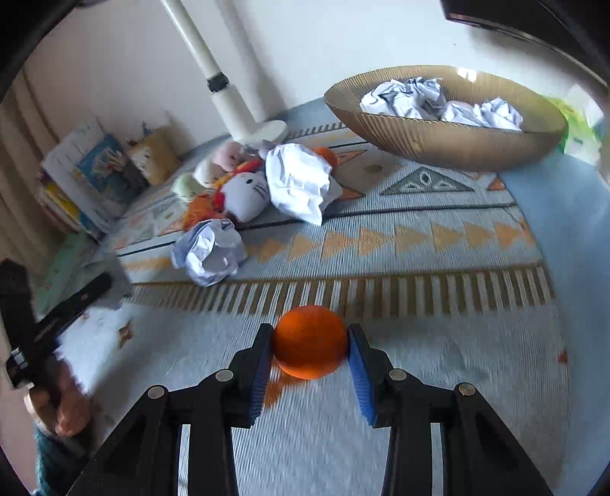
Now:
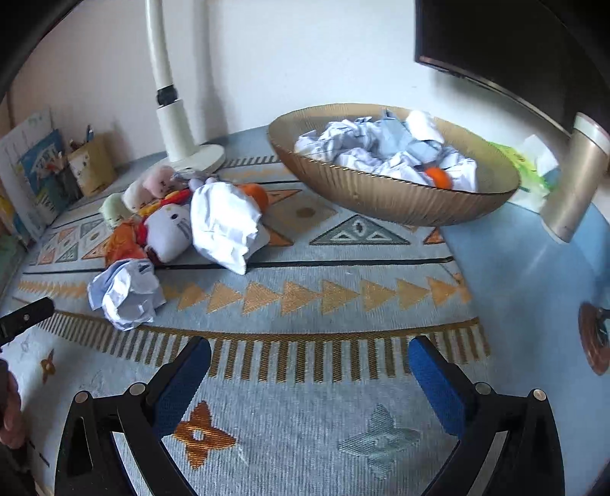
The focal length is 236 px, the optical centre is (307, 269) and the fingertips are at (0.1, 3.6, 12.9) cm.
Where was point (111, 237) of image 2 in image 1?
[186, 212]
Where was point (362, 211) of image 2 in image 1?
[426, 161]
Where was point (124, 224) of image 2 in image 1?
[199, 197]
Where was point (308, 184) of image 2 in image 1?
[372, 141]
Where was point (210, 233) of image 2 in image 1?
[286, 188]
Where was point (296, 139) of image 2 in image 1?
[354, 102]
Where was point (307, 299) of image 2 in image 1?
[381, 242]
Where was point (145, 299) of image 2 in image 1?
[229, 252]
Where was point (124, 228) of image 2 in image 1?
[199, 200]
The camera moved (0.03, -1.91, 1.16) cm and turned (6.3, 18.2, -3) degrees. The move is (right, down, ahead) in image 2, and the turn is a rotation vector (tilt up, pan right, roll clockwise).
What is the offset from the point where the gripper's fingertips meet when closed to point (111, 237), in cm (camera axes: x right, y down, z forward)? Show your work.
Same point in image 1: (186, 212)
Lens distortion: too large to triangulate
Depth ≈ 16.8 cm
Right of the camera ≈ -19.1 cm
Down from the camera ≈ -3.2 cm
From the fingertips = (right, down, depth) - fingertips = (-19.1, -3.2, 16.8) - (0.1, 3.6, 12.9) = (-19.2, -6.8, 3.9) cm
If I closed now, would that point be between the fingertips? no
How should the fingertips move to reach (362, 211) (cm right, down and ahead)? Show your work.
Same point in image 1: (426, 161)
Lens distortion: too large to triangulate
Depth ≈ 17.0 cm
Right of the camera ≈ 4.1 cm
Down from the camera ≈ -4.4 cm
From the fingertips = (right, down, depth) - fingertips = (4.1, -4.4, 17.0) - (0.1, 3.6, 12.9) = (4.0, -8.0, 4.1) cm
If I closed now, would that point be between the fingertips? no
